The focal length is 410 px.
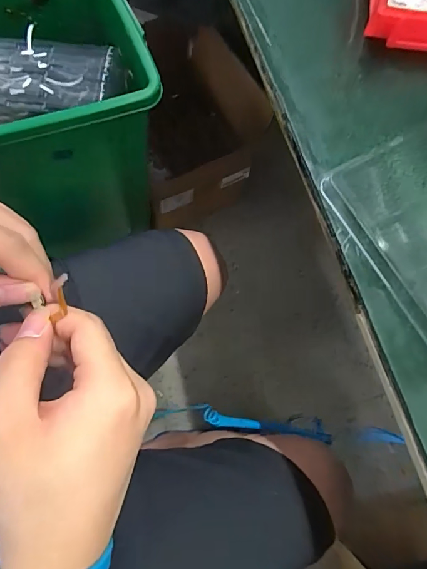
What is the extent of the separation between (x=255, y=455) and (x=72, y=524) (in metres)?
0.310

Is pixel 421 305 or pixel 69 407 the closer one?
pixel 69 407

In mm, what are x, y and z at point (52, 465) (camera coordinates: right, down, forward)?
(-67, 74, 174)

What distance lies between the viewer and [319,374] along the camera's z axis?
3.219ft

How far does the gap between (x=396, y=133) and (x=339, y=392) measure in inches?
30.15

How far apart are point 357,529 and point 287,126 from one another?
76.2cm

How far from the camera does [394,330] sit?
0.261 meters

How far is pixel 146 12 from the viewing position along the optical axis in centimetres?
82.7

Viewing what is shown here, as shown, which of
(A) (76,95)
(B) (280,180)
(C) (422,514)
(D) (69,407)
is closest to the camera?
(D) (69,407)

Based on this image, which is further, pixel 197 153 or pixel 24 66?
pixel 197 153

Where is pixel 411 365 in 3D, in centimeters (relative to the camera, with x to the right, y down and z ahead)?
(11.9, 4.7, 25.5)

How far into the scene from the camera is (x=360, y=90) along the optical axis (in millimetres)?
312

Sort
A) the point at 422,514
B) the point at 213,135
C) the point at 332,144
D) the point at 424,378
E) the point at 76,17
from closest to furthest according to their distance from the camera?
the point at 424,378
the point at 332,144
the point at 76,17
the point at 422,514
the point at 213,135

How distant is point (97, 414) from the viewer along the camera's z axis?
0.579 feet

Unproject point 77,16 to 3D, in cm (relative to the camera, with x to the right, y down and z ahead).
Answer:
(-21.5, -42.5, 62.0)

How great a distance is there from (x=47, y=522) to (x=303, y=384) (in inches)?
33.40

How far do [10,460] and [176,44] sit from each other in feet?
3.100

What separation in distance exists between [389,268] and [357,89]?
147 mm

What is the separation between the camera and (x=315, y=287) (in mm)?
1094

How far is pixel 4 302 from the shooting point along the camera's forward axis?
0.206 m

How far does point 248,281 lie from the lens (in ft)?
3.514

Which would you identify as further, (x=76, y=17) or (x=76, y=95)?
(x=76, y=17)

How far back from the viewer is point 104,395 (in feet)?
0.587
